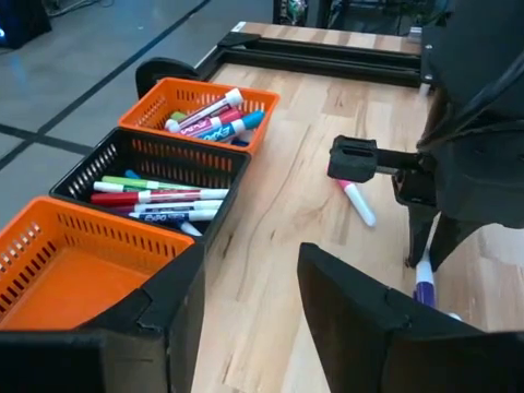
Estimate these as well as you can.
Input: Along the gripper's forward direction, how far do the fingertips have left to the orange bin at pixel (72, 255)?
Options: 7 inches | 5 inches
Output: 7 inches
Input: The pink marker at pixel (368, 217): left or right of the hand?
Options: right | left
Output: right
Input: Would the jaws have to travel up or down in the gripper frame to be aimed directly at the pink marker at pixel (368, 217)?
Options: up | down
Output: down
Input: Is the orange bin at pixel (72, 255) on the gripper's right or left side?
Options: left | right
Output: left
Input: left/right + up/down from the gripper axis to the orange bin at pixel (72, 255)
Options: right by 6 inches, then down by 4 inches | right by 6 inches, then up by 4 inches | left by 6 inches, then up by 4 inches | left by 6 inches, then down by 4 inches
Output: left by 6 inches, then down by 4 inches
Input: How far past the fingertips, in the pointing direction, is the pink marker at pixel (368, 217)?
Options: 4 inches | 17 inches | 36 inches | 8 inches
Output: 8 inches
